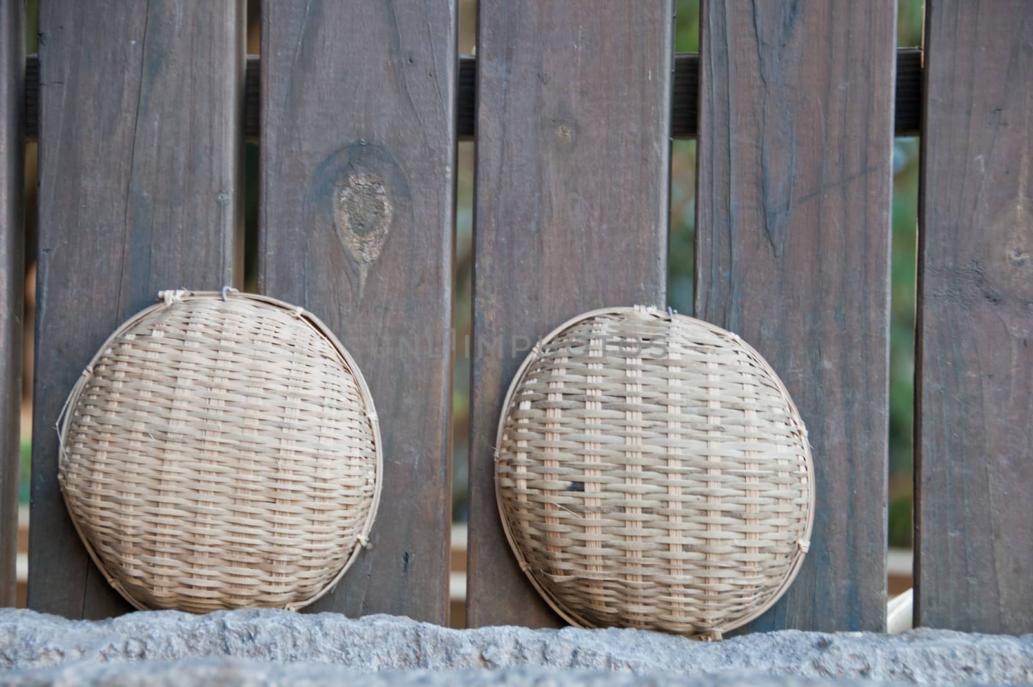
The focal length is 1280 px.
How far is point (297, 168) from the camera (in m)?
0.93
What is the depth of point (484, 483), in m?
0.91
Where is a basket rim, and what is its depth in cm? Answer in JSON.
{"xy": [710, 327], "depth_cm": 89.9}
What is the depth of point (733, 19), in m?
0.93
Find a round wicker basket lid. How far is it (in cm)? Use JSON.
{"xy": [653, 474], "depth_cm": 84.5}
